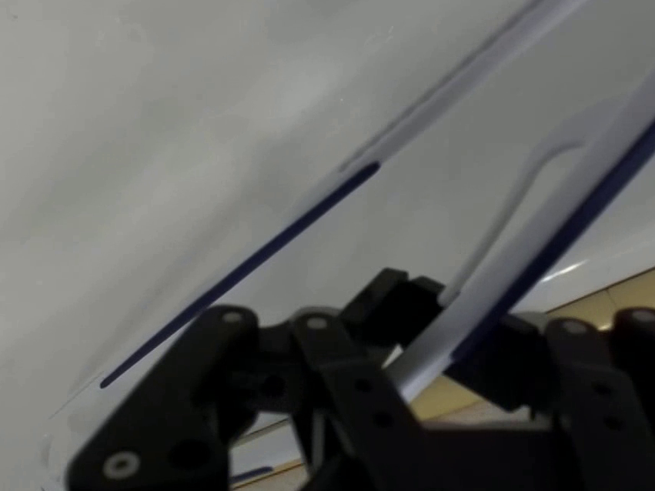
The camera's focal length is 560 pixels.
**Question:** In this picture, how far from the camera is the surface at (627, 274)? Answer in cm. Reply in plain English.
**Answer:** Looks like 24.5 centimetres.

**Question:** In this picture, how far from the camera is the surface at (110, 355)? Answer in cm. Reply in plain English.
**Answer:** Looks like 41.9 centimetres.

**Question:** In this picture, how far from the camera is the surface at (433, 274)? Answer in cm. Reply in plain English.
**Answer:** Looks like 28.2 centimetres.

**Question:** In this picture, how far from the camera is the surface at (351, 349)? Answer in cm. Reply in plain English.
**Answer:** Looks like 11.6 centimetres.

